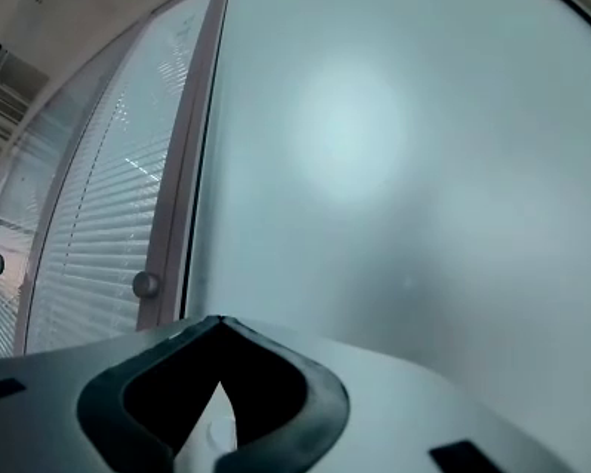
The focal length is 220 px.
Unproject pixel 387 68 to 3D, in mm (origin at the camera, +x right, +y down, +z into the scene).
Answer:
(138, -215, 259)

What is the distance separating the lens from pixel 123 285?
0.243 metres

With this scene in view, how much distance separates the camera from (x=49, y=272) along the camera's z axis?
29.0 cm

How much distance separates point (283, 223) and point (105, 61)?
1097 mm

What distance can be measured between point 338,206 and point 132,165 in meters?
0.339

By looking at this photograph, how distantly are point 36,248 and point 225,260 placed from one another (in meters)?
0.545

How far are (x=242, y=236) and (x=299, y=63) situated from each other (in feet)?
0.917

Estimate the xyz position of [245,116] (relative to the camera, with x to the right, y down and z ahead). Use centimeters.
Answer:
(-6.5, -17.0, 28.5)

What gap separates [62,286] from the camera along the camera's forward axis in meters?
0.271

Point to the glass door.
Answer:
(421,153)

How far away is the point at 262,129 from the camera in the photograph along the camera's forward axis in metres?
0.272

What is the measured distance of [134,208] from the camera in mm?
274

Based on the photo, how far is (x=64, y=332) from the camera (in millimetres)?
245

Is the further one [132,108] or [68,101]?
[68,101]

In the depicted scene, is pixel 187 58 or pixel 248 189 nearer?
pixel 248 189

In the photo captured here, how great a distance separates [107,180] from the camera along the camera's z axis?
12.23 inches

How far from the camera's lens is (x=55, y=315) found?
0.848 feet

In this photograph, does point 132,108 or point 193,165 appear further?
point 132,108

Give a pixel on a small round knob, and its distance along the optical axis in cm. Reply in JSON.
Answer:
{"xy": [147, 286], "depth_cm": 21.3}
